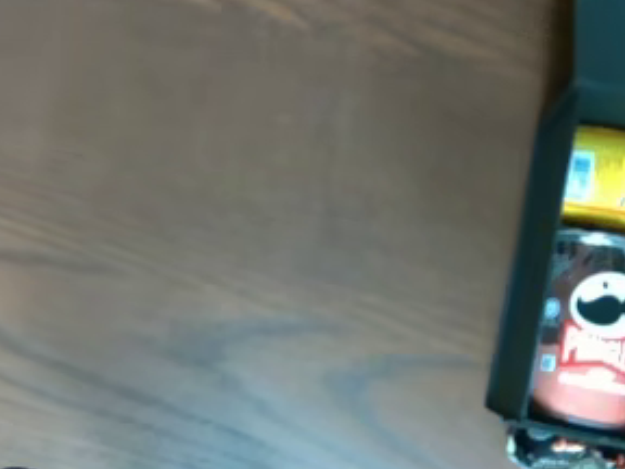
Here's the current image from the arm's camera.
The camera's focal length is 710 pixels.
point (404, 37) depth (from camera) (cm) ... 46.0
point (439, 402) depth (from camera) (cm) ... 42.7
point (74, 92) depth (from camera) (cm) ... 47.2
